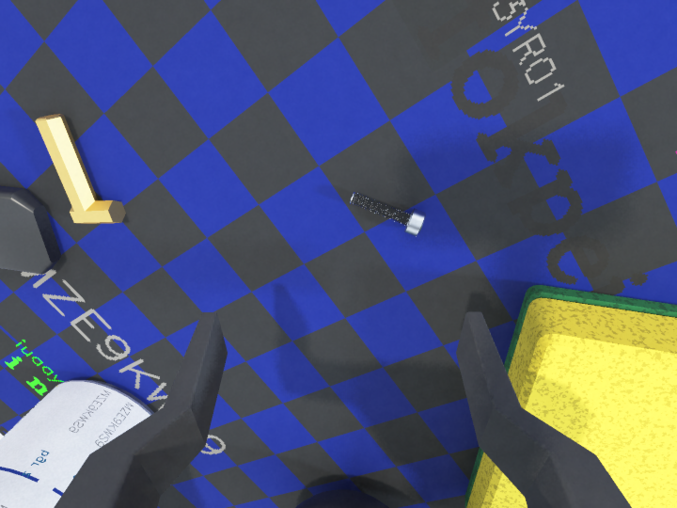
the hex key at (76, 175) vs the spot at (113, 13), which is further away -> the hex key at (76, 175)
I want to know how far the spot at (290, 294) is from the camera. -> 161 millimeters
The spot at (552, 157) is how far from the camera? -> 119 millimeters
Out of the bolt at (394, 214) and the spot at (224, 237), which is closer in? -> the bolt at (394, 214)
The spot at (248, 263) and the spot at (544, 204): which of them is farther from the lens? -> the spot at (248, 263)
